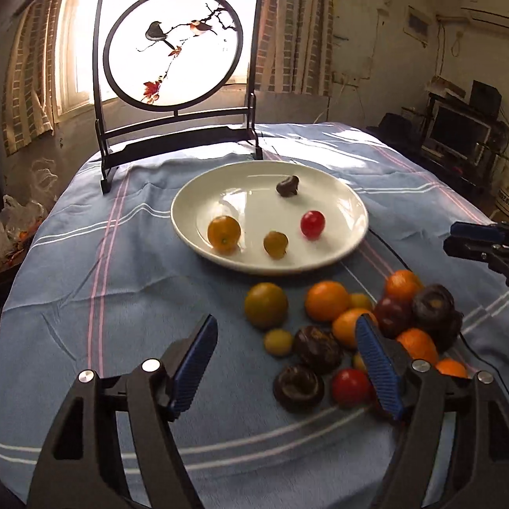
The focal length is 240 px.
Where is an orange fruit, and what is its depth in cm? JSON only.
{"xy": [224, 234], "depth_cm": 24.6}
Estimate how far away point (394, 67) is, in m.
1.086
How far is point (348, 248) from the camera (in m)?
0.248
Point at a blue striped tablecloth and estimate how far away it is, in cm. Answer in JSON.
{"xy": [93, 298], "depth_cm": 19.9}
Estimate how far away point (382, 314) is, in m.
0.194
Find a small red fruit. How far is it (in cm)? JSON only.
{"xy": [312, 224], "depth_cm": 28.3}
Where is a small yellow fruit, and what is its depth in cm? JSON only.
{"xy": [276, 244], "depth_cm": 25.1}
